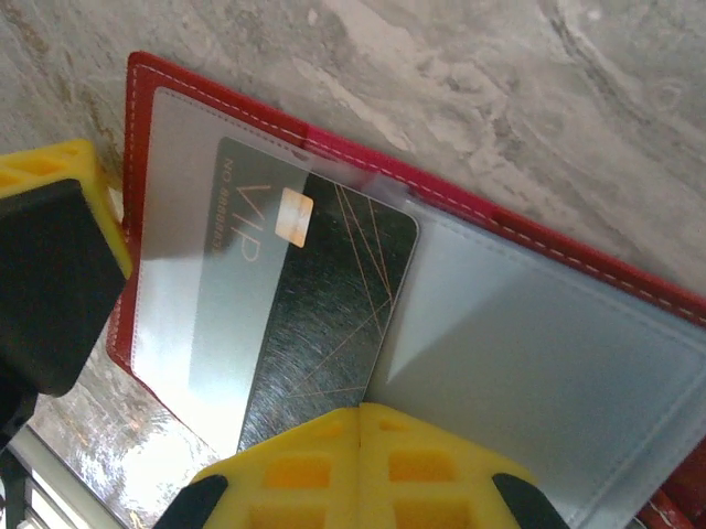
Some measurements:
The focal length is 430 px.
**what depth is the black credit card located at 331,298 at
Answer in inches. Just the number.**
4

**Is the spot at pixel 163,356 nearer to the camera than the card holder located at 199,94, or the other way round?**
card holder located at 199,94

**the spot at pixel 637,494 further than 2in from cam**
yes

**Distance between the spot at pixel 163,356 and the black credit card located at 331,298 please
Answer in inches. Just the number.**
3

